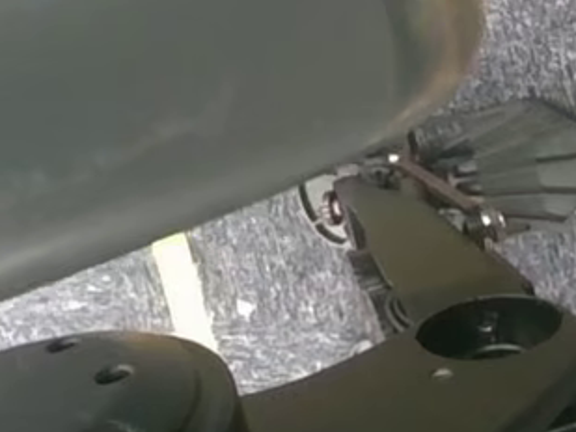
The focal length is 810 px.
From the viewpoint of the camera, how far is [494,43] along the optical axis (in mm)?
583

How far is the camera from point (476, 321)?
0.966 ft

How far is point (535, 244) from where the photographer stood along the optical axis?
24.46 inches

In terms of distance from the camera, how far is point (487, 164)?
60.6cm

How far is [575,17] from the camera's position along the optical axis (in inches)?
22.02

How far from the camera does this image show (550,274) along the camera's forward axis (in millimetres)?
626

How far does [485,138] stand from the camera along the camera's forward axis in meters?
0.60
